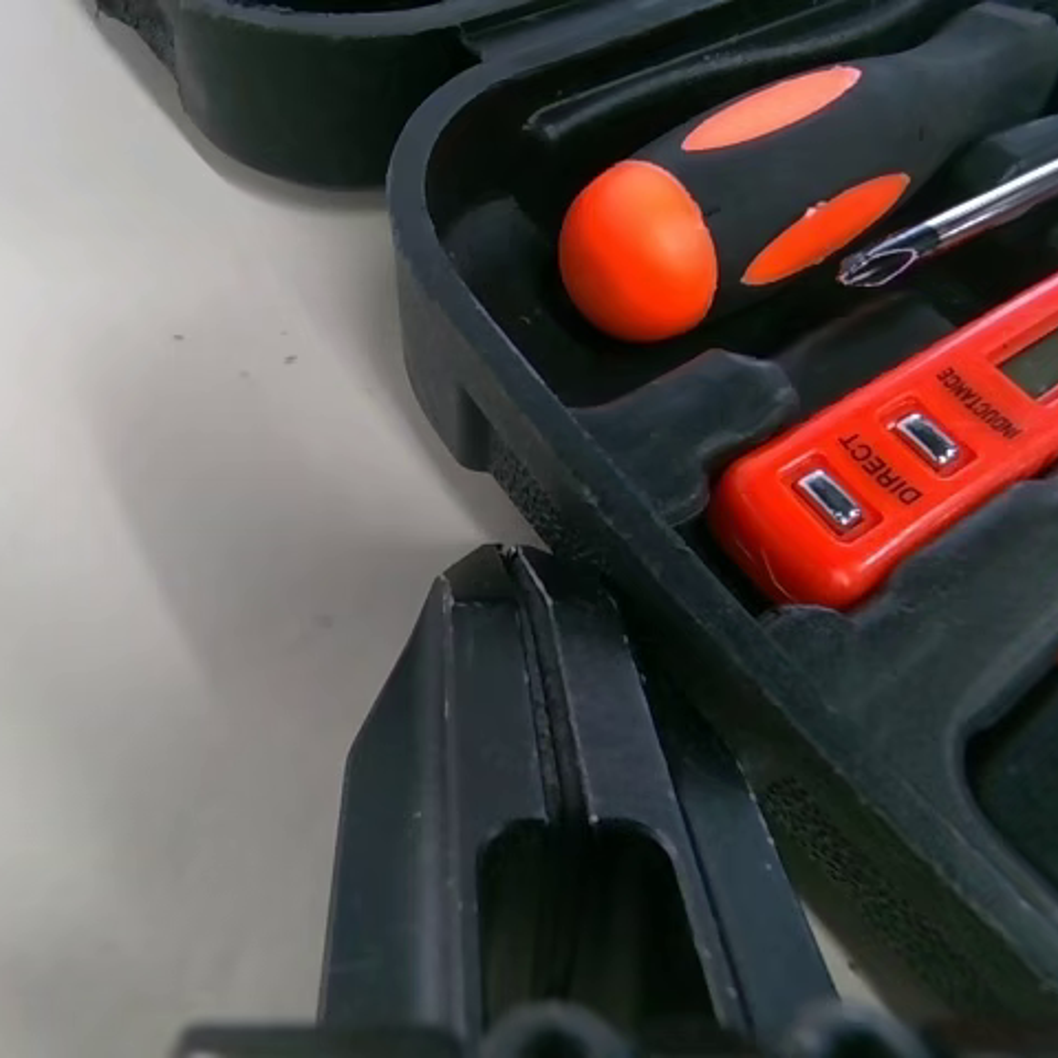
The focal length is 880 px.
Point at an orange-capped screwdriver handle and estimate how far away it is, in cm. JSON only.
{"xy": [772, 166], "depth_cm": 11.0}
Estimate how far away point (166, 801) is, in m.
0.09
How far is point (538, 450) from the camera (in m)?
0.09
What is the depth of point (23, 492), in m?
0.11
